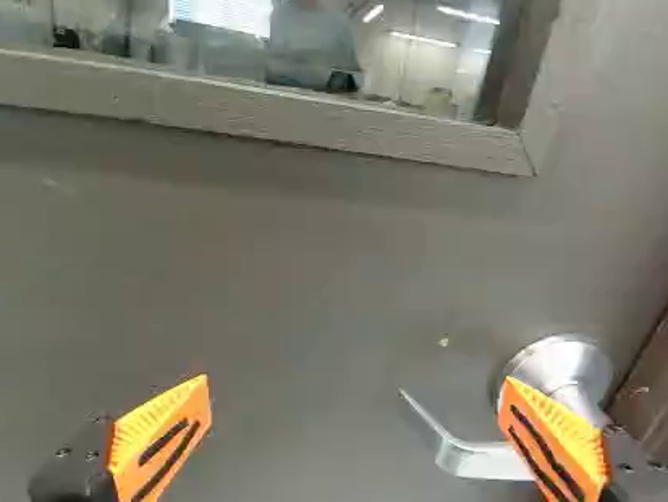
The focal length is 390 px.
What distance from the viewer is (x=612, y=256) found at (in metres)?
0.230

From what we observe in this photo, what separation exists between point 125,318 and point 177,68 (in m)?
0.131

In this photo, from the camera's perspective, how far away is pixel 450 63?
200 millimetres

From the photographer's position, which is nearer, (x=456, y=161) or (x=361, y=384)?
(x=456, y=161)

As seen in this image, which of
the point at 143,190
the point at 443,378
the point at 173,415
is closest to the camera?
the point at 173,415

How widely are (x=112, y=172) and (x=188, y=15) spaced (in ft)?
0.255

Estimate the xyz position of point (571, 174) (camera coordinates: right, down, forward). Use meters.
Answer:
(0.129, -0.041, 0.210)

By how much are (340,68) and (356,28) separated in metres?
0.018

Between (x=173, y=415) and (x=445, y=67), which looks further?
(x=445, y=67)

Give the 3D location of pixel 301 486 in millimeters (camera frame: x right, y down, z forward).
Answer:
(-25, 180, 277)

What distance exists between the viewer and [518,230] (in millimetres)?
219

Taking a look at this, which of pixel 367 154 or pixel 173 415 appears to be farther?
pixel 367 154

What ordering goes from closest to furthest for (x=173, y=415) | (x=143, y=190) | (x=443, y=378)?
1. (x=173, y=415)
2. (x=143, y=190)
3. (x=443, y=378)

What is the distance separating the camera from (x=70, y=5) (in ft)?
0.588

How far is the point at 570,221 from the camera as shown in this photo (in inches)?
8.66

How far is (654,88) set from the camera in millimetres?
201

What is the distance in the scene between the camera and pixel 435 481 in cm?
28.9

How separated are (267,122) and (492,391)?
0.225 meters

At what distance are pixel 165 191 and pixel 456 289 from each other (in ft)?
0.547

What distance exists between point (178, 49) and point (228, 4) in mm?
30

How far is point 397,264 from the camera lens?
219 mm

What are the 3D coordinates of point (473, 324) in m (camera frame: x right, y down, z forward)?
(0.089, 0.047, 0.239)

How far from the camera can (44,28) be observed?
0.180 metres
